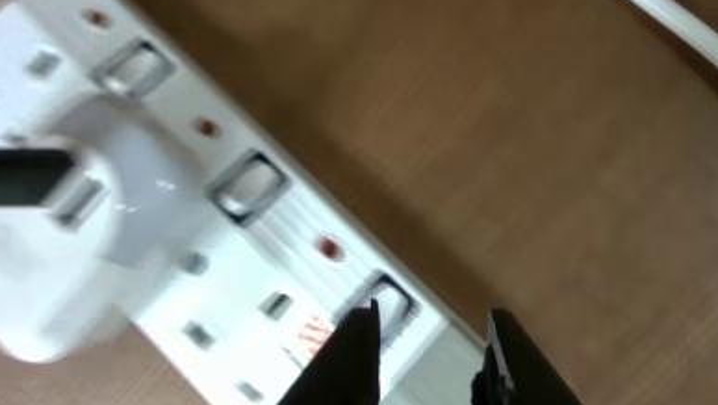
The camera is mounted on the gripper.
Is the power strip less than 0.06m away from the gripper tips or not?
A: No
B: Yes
A
